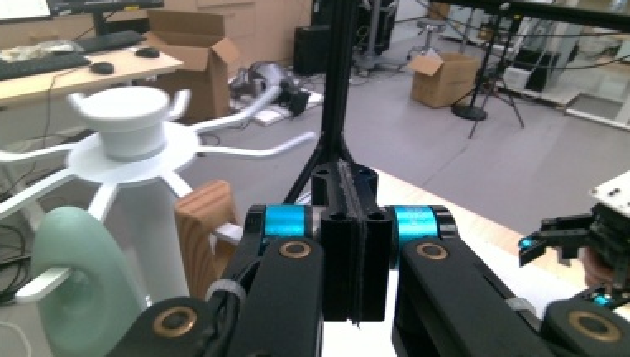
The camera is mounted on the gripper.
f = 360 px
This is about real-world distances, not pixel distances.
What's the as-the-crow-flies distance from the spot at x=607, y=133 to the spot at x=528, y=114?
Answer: 0.57 metres
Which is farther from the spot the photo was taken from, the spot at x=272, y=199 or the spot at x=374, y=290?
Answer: the spot at x=272, y=199
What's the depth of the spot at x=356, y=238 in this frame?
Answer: 0.08 metres
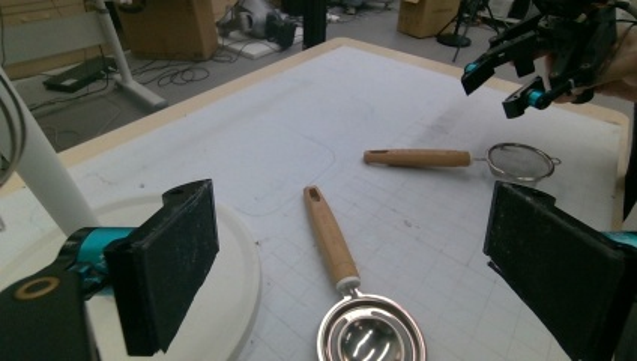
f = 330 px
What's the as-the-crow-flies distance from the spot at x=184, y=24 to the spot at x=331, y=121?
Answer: 2.09 metres
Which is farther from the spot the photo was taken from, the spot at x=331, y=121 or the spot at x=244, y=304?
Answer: the spot at x=331, y=121
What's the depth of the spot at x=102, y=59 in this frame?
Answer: 2.10 metres
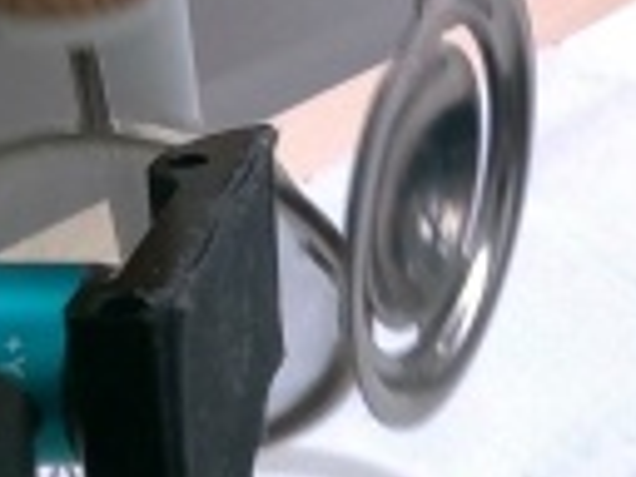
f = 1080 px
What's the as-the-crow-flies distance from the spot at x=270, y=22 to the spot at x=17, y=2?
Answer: 1.80 metres
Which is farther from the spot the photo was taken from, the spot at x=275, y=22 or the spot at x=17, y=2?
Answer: the spot at x=275, y=22
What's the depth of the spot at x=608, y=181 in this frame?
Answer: 0.57 metres
